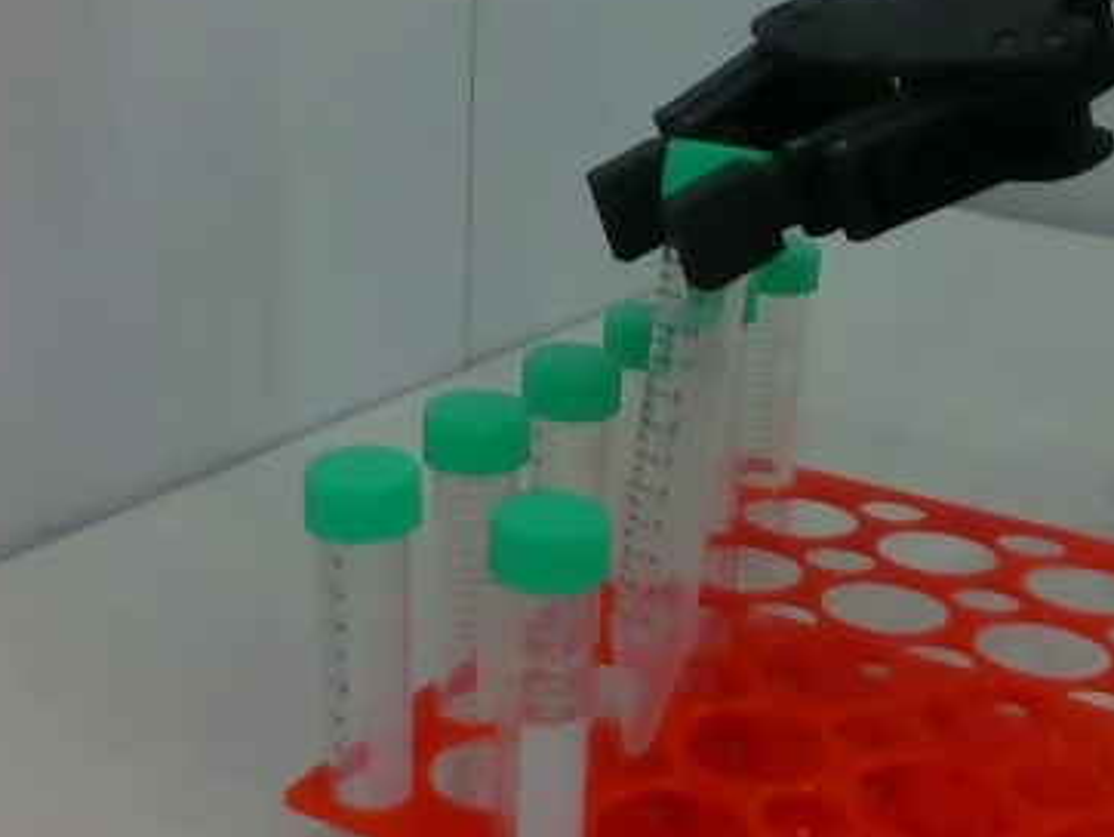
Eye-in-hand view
Leave the leftmost of the two items and take the other. Which one gets taken, the test tube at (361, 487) or the green cap at (546, 533)?
The green cap

If a vertical line swept across the image from right to left, which would it hit last: the green cap at (546, 533) or the test tube?
The test tube

